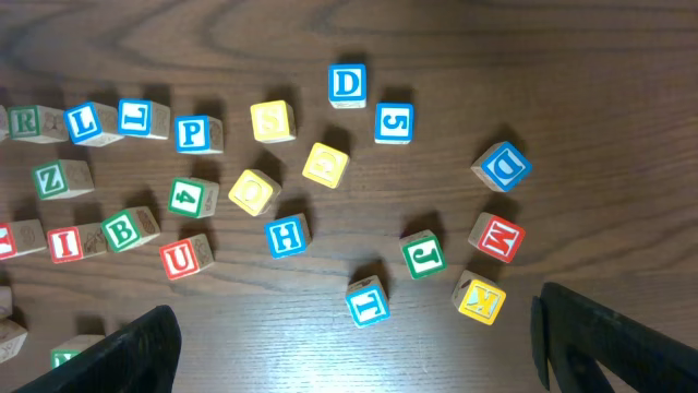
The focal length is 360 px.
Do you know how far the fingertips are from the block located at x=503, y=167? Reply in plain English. Straight-line range from the fingertips to the block located at x=503, y=167: 23.2 cm.
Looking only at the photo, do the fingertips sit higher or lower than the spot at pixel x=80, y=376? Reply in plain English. The fingertips are higher in the photo.
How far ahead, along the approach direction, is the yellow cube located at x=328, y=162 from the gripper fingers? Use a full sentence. Moving straight along its axis, the tool tip reaches the level of the yellow cube located at x=328, y=162 after 20.6 cm.
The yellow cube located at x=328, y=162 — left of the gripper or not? Yep.
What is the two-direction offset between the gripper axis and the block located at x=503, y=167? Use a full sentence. To center the block located at x=503, y=167 on the tool axis, the gripper moves 12.4 cm right and 2.6 cm down.
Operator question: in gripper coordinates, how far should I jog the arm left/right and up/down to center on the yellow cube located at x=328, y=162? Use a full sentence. The alignment correction needed for the yellow cube located at x=328, y=162 in gripper coordinates is 1.5 cm left and 2.6 cm down.
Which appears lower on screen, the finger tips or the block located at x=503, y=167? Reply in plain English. The finger tips are lower in the photo.
